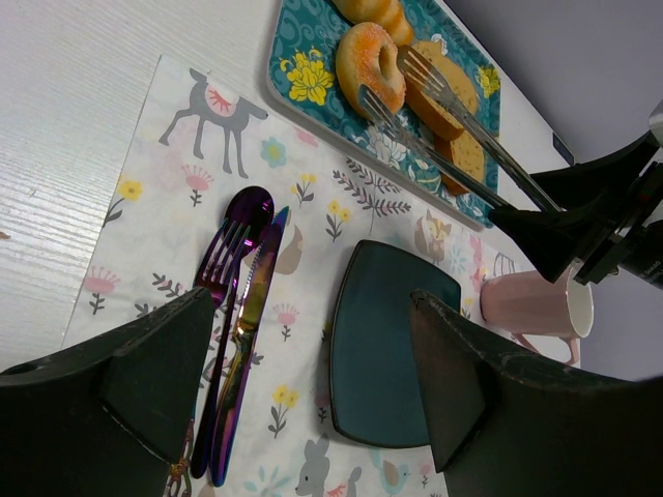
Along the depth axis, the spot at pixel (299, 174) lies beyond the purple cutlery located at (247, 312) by 53 mm.
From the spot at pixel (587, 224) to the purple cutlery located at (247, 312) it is 244 mm.
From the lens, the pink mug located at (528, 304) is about 473 mm away.
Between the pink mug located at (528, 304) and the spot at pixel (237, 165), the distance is 366 mm.
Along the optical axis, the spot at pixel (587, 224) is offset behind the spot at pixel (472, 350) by 175 mm.
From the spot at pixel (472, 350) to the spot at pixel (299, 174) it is 295 mm.
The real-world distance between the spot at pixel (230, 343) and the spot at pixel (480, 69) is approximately 552 mm.
